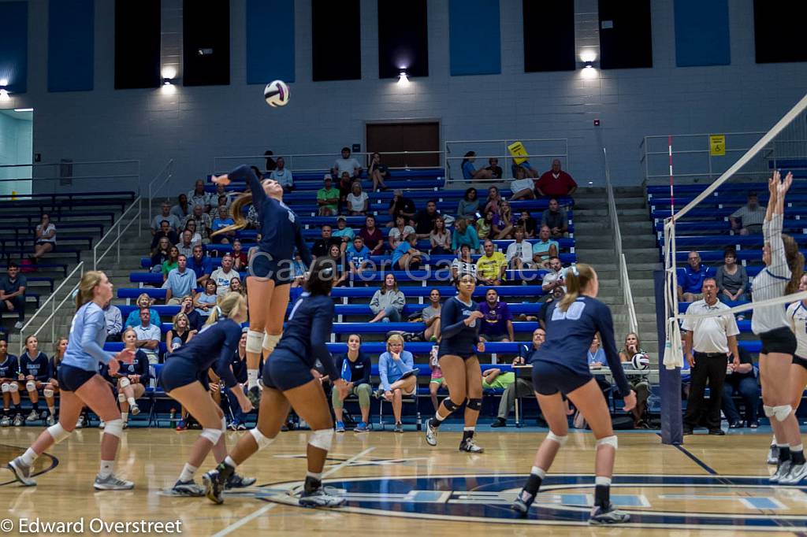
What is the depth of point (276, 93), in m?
9.531
